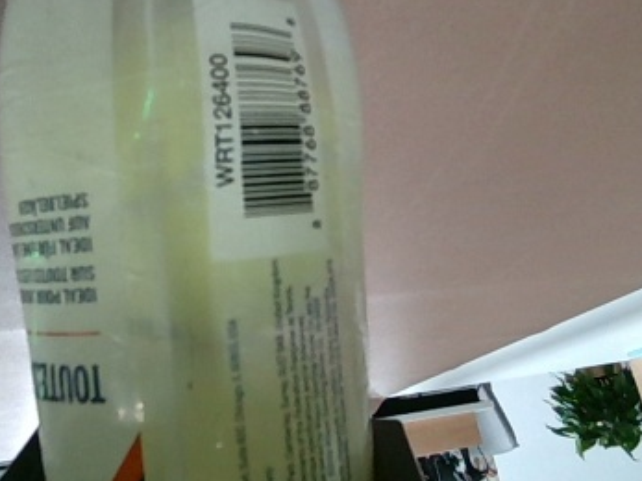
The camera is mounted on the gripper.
> From this vantage point, how far off is the point at (228, 230)? (Unit: inches)
about 4.5 in
> So how far away from us is the point at (193, 328) in this picture? (Unit: inches)
about 4.5 in
> What distance is the point at (457, 4) from the camera at? (Unit: inches)
about 7.5 in
> What's the camera's distance to the point at (591, 41)? (Unit: inches)
about 8.8 in
> Give me the range from the camera to the point at (568, 245). (Unit: inches)
about 18.0 in
> need distance the point at (439, 204) to the point at (457, 4)
(Unit: inches)
about 6.1 in
> How far does the point at (439, 204) lie from the point of view of this shot? (Unit: inches)
about 13.3 in
> does the camera sit more than 3 in from the point at (74, 37)
Yes or no?
yes
